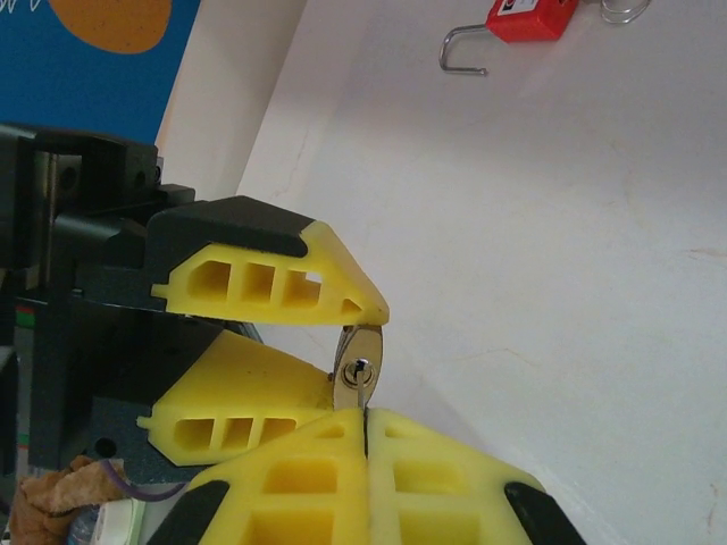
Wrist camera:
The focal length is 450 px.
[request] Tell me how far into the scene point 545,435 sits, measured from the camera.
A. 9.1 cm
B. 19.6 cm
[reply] B
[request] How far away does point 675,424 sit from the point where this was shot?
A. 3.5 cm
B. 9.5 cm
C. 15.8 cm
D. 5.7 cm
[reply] C
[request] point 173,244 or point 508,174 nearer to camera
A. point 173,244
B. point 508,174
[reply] A
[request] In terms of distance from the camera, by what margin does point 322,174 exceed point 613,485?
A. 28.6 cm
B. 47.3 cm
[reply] A
